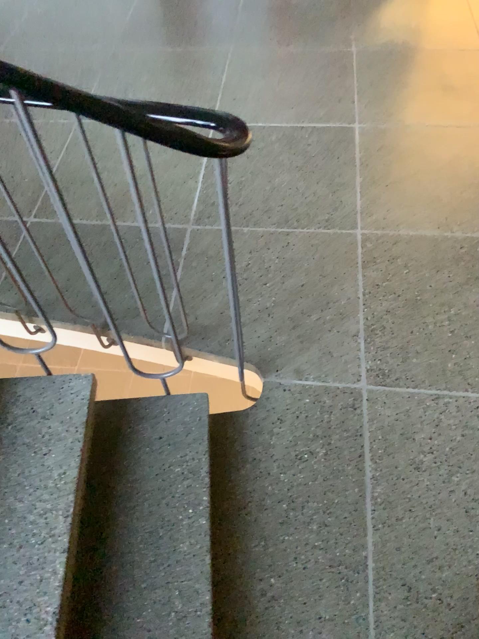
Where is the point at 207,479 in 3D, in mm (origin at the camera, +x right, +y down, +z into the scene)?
(-84, 445, 1416)

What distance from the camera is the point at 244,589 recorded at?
52.7 inches

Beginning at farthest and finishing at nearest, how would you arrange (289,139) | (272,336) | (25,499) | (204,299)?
(289,139) > (204,299) > (272,336) > (25,499)

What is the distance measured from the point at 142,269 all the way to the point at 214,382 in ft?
1.53

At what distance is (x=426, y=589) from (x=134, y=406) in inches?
35.3

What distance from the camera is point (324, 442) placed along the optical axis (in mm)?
1562

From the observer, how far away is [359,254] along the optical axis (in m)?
2.01

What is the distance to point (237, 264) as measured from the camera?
6.65ft

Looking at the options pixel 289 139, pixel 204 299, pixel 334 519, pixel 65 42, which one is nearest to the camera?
pixel 334 519

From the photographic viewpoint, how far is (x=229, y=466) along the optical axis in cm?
154

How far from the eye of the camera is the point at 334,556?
4.50 ft

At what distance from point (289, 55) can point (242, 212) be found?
49.8 inches

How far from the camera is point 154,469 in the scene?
1.40 m

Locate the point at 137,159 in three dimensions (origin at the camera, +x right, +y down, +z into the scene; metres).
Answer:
(-0.36, -0.54, 1.87)

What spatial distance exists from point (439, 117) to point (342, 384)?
154cm

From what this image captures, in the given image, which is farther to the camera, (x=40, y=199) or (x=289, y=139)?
(x=289, y=139)

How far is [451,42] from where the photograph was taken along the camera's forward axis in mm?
2893

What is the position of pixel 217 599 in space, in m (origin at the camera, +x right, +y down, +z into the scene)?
(-0.05, 0.72, 1.34)

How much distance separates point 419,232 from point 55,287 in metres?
1.37

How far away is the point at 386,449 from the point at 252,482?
1.32ft

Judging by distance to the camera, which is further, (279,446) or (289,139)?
(289,139)

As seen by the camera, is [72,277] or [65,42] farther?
[65,42]

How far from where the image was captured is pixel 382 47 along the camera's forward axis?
2885mm
